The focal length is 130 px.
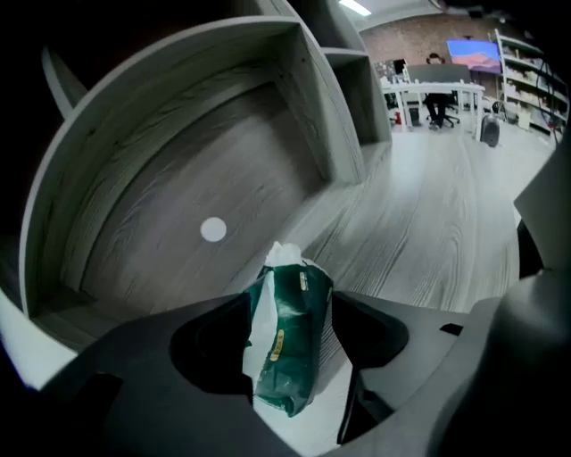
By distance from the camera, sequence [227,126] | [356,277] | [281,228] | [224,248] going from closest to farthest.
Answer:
[356,277] < [227,126] < [224,248] < [281,228]

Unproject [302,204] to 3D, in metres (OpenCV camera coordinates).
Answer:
(0.038, -0.061, 0.355)

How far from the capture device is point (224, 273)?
28.7cm

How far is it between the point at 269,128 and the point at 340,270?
30.8 cm

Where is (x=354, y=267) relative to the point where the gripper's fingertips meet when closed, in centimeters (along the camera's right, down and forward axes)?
(9.2, 0.6, 7.7)

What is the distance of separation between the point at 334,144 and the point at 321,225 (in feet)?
0.60

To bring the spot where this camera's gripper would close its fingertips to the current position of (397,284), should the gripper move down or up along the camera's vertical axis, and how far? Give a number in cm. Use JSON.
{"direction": "down", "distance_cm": 2.1}

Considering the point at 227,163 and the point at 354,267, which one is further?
the point at 227,163

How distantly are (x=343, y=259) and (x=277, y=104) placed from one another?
0.34 metres

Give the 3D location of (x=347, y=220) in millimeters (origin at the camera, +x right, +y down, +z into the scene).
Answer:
(114, -13, 246)

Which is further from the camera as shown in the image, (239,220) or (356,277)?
(239,220)

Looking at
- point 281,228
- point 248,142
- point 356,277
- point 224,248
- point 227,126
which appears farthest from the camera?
point 281,228

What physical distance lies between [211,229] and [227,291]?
0.16m

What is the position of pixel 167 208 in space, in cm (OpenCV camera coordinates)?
(-20.6, -3.3, 18.4)

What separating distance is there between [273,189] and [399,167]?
31.3cm

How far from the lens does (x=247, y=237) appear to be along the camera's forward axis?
29.8cm

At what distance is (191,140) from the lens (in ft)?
0.57

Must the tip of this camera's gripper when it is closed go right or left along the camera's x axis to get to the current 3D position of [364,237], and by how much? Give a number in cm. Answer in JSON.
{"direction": "right", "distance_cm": 12.0}

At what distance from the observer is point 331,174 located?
1.110ft

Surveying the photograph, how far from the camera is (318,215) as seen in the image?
0.976 ft

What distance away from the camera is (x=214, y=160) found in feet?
0.68

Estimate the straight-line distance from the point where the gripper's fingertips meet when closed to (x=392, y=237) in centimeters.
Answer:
17.5

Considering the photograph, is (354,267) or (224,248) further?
(224,248)

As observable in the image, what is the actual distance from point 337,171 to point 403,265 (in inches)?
10.19

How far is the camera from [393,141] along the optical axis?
1.076 feet

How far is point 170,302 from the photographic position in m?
0.22

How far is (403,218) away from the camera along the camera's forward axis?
0.613ft
